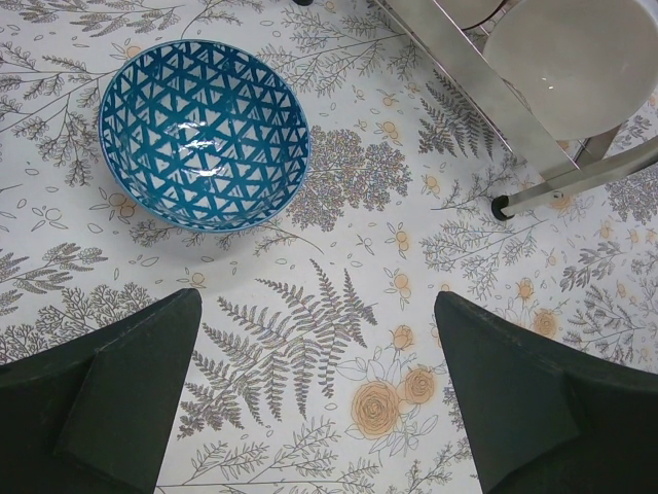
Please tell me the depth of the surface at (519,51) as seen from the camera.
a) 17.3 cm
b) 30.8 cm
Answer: b)
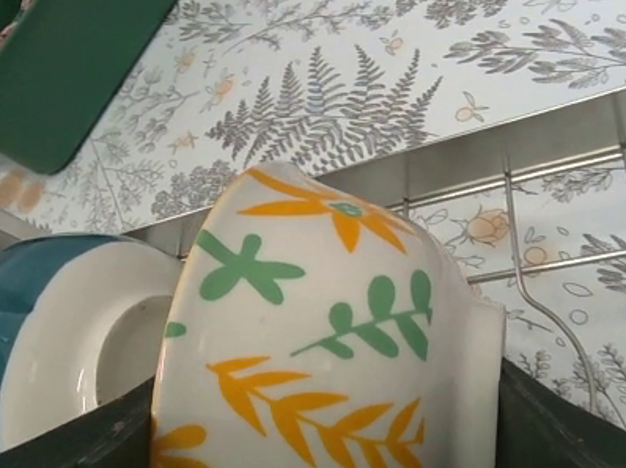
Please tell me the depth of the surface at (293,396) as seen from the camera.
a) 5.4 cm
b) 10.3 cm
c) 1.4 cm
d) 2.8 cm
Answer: b)
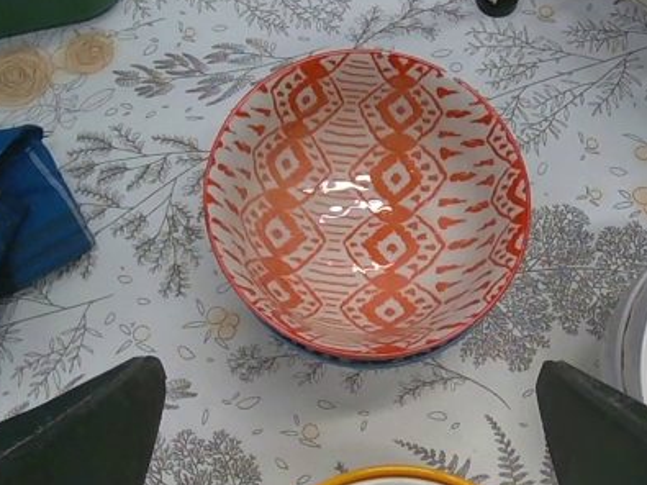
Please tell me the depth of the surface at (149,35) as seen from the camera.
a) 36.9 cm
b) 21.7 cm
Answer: a)
